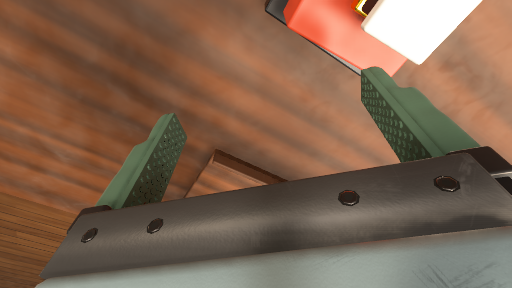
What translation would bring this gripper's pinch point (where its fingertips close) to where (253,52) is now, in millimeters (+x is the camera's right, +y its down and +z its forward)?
(-8, -69, 99)

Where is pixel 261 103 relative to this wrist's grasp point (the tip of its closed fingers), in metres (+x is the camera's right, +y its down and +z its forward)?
(0.001, -0.024, 0.136)

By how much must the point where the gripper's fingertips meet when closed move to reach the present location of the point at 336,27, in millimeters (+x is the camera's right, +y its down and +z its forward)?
(48, -56, 16)

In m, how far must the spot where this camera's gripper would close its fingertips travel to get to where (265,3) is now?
0.117

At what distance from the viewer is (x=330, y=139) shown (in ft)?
1.042

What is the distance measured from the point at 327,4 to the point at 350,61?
0.044 m

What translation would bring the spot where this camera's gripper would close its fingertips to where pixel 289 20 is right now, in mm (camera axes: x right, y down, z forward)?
(17, -60, 16)

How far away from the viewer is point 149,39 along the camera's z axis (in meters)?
0.244

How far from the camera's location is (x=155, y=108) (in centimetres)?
29.4

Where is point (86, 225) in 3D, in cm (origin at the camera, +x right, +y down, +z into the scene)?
(-5.0, 2.4, 7.4)

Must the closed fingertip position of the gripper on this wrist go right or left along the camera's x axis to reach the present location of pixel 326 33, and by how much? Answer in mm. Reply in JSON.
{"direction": "right", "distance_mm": 42}

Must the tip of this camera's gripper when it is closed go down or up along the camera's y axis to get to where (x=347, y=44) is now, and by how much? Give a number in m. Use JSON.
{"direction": "up", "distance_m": 0.047}

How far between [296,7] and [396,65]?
8.5 cm

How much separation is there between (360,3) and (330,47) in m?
0.033

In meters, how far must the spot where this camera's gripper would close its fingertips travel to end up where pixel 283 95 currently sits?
0.135

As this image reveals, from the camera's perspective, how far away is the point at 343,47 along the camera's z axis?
176 millimetres

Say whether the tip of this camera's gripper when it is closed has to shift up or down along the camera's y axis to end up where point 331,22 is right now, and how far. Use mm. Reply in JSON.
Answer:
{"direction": "up", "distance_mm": 58}

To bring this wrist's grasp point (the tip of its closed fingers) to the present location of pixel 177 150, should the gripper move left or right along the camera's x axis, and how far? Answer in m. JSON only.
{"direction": "left", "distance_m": 0.053}

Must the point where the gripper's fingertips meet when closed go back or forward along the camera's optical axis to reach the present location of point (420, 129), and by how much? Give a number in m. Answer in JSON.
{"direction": "back", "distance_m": 0.063}

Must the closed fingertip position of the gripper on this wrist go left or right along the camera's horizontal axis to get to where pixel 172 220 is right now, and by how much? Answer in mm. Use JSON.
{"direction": "left", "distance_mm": 28}
